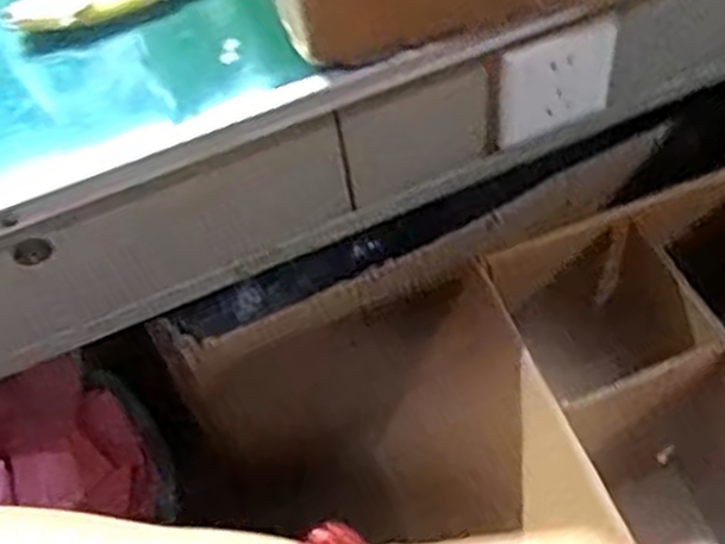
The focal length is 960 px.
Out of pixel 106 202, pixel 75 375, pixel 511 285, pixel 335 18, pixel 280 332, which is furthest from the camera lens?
pixel 75 375

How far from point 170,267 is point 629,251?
0.287m

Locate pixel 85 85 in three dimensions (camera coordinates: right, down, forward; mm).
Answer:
(-148, -100, 528)

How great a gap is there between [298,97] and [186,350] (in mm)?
248

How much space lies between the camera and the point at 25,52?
0.530 meters

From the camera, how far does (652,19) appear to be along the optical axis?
24.03 inches

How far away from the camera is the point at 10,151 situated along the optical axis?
510 mm

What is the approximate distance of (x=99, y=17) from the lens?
536 millimetres

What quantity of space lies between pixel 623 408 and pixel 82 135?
348 millimetres

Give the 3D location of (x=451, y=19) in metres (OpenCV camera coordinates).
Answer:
(0.046, -0.130, 0.497)

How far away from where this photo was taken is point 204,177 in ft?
1.814

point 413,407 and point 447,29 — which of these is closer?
point 447,29

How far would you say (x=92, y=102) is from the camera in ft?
1.724

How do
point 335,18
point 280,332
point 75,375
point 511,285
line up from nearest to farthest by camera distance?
point 335,18, point 511,285, point 280,332, point 75,375

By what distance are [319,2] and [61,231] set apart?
0.192 m

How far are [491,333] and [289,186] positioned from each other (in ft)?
0.706

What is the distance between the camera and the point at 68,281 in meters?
0.570

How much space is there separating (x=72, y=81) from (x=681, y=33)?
38.7 cm

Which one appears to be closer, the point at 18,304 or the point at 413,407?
the point at 18,304

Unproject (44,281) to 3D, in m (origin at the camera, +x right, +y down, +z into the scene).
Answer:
(-0.181, 0.006, 0.560)

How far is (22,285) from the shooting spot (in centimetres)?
55.5

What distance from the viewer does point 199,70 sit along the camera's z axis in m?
0.528
